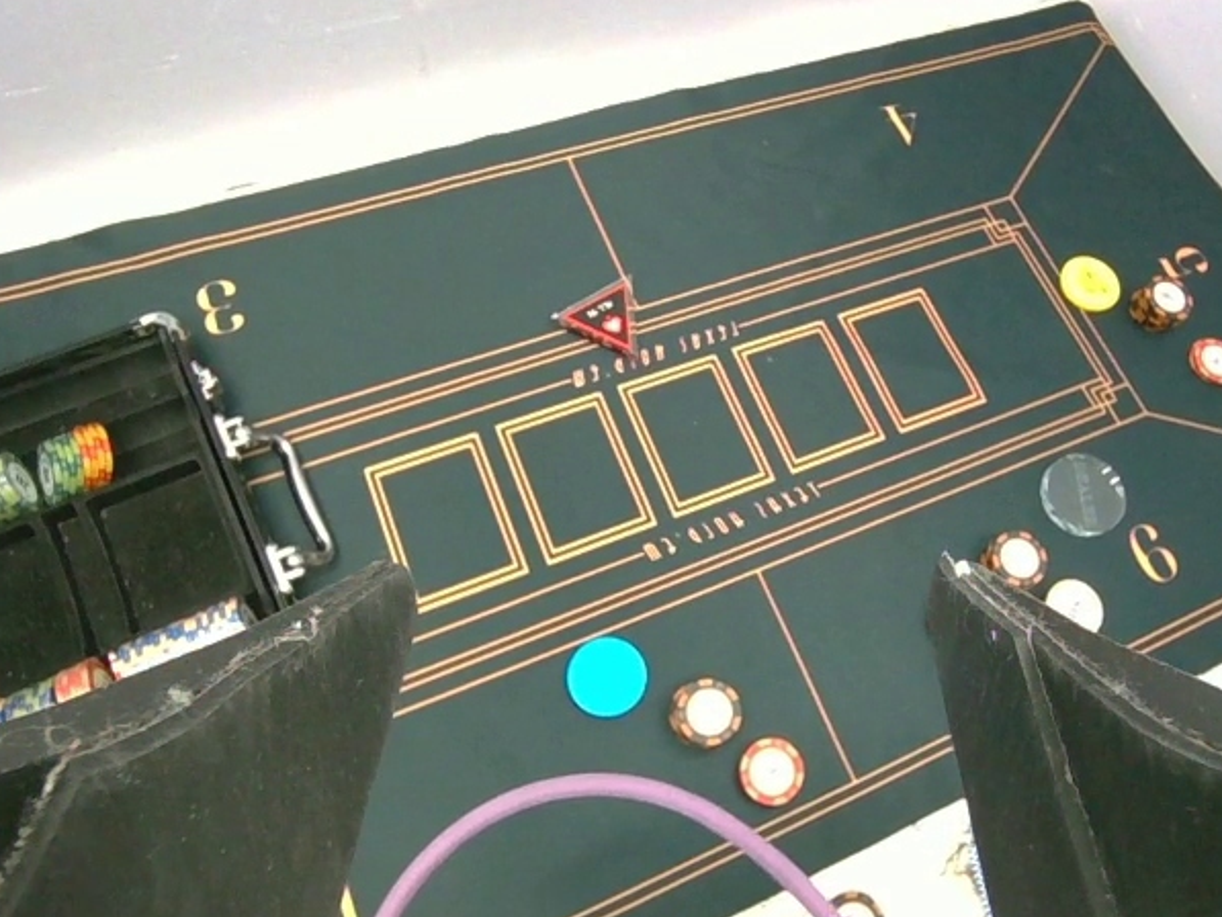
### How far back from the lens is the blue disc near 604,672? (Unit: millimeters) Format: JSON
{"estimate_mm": 566}

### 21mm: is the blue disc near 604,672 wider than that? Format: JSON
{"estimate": true}

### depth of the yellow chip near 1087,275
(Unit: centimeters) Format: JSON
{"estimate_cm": 74.2}

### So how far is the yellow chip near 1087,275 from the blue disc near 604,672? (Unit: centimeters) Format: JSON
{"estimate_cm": 51.3}

